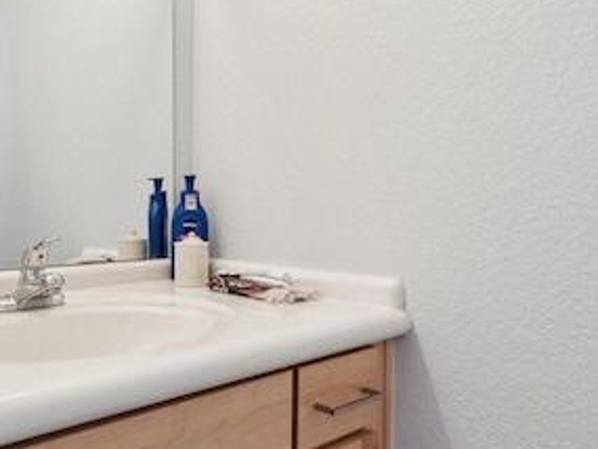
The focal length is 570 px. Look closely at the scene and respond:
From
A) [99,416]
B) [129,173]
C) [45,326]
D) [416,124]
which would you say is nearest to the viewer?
[99,416]

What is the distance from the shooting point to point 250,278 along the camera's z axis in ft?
3.74

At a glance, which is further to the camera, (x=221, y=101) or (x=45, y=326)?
(x=221, y=101)

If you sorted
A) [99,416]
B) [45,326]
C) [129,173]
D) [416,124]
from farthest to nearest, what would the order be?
[129,173]
[416,124]
[45,326]
[99,416]

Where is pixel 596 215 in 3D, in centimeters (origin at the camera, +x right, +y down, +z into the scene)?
(38, -1, 90)

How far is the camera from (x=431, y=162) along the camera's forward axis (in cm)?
103

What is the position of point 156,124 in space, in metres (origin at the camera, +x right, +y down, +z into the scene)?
(-0.35, -0.24, 1.32)

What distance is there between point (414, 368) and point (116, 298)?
1.78 feet

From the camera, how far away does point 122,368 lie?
1.94 ft

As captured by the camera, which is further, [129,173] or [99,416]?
[129,173]

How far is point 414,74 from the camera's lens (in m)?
1.04

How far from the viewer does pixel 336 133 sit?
1.12 m

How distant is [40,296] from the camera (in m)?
0.92

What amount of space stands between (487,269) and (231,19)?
75 cm

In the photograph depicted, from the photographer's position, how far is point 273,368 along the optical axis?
77cm

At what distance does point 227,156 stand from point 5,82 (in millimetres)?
514

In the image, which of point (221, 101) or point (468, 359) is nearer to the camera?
point (468, 359)

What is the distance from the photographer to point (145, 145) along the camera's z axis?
4.29ft

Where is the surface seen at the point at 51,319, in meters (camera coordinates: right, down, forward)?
(-0.42, 0.16, 0.89)

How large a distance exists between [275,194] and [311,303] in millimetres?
258

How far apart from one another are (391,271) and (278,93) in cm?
43

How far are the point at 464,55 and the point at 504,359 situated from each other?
1.57 feet

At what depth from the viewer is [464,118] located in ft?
3.28
